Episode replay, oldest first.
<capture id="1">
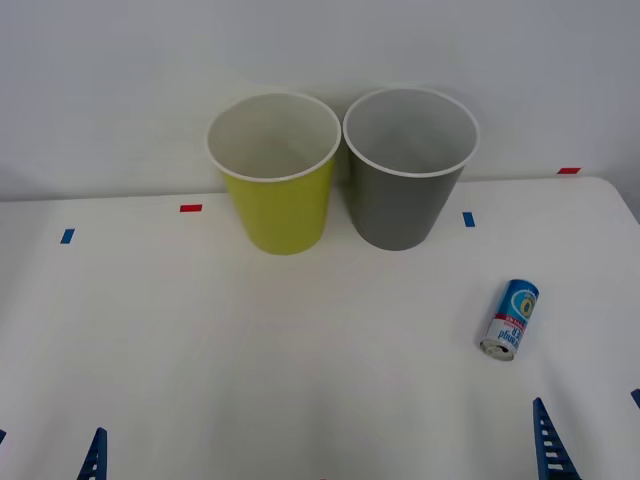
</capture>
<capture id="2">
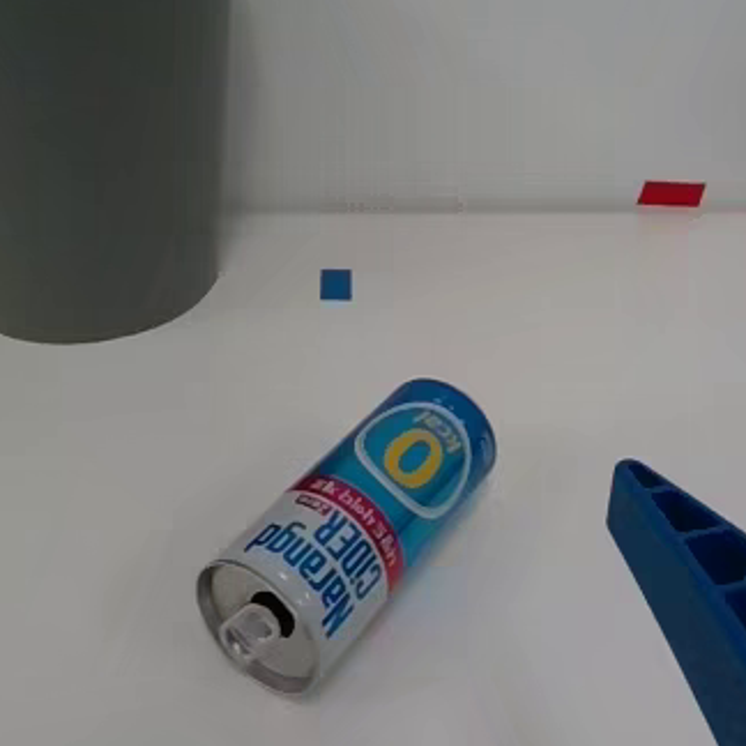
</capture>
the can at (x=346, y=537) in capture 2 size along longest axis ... 13.8 centimetres
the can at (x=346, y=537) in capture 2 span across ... 5.1 centimetres
